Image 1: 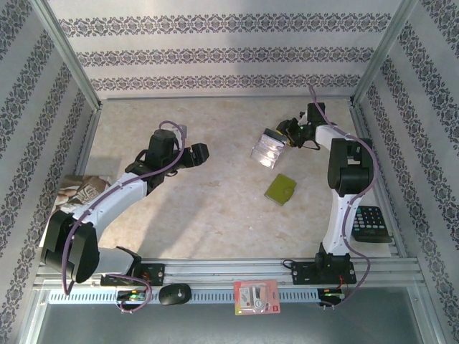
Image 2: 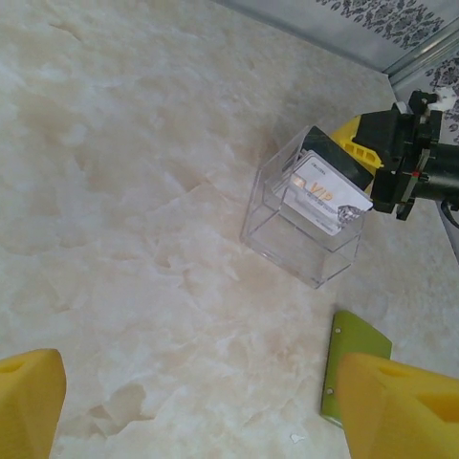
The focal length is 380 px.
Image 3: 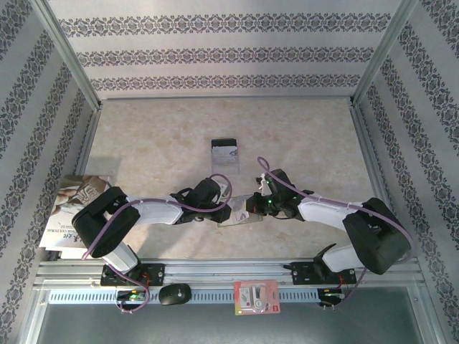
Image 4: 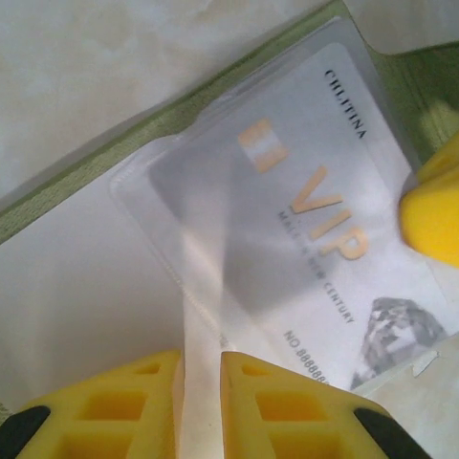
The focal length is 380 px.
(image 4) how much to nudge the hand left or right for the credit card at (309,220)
Right by 2.9 cm
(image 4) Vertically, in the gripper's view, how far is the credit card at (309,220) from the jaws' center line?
Up by 3.0 cm
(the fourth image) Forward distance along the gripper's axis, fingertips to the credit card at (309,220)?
2.3 cm
